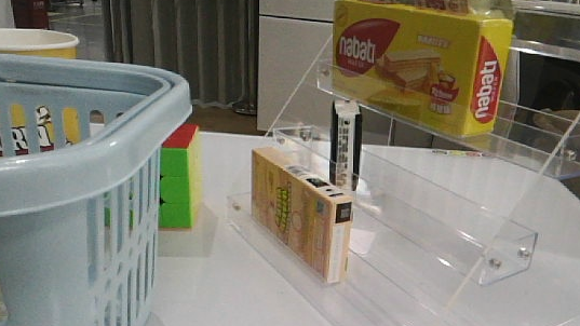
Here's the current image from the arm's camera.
How much jaw opening does the yellow nabati box located at x=426, y=65 require? [inches]
Answer: 3.6
Give me the range from the camera to the coloured cube. [inches]
Answer: 20.8
Could you work out the distance between the coloured cube located at x=180, y=155 and the yellow nabati box located at x=426, y=65? [inches]
Answer: 9.8
